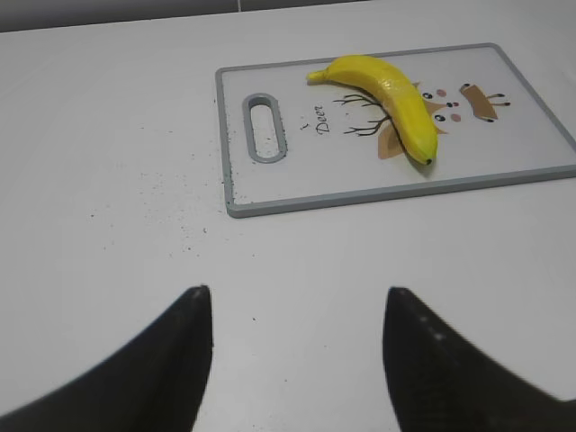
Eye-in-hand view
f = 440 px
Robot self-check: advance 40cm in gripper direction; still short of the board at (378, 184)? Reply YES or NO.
NO
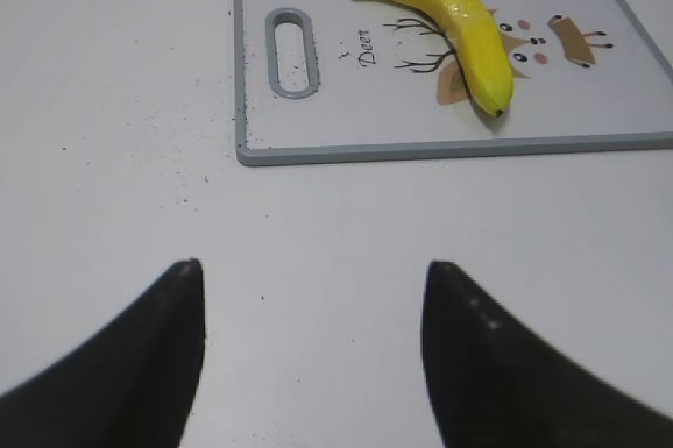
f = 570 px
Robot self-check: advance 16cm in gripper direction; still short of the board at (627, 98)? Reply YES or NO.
YES
